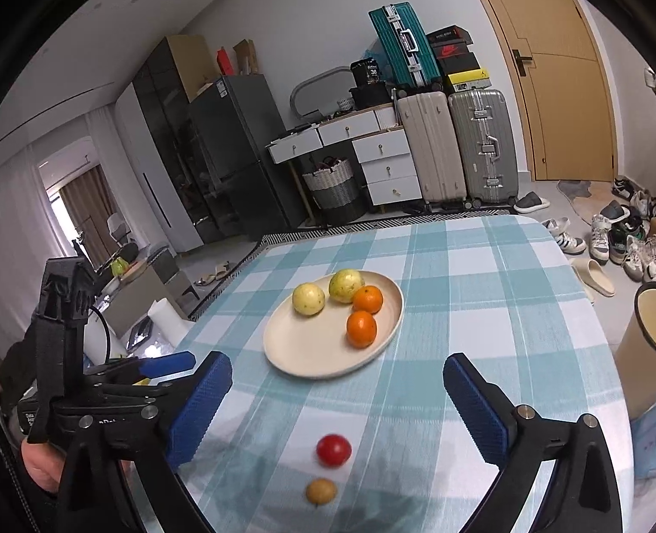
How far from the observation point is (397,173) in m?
1.609

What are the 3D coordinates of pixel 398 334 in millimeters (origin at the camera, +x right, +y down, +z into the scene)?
(86, 82, 309)

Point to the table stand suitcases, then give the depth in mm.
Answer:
[475,147], 1265 mm

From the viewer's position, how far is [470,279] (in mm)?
339

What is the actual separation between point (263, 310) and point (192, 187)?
263.1cm

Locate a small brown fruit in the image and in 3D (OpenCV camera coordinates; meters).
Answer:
(320,490), at (-0.008, 0.180, 0.157)

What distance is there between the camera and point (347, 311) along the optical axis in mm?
374

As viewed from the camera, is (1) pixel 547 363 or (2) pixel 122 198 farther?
(2) pixel 122 198

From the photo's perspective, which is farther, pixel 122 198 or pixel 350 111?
pixel 122 198

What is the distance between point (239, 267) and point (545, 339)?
6.777 ft

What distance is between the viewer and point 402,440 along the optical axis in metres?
0.193

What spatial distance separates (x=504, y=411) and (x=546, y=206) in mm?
1760

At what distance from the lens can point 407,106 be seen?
1308 mm

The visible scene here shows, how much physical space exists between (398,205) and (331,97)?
41.83 inches

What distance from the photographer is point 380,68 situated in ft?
4.371

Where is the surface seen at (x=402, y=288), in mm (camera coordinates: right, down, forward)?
(110, 32, 378)

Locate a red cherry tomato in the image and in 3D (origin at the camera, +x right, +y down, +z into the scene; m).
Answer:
(334,449), at (0.004, 0.154, 0.185)

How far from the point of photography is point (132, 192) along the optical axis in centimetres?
272.3

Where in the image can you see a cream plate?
(307, 352)

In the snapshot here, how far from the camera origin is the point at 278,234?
7.394ft

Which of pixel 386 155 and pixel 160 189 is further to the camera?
pixel 160 189
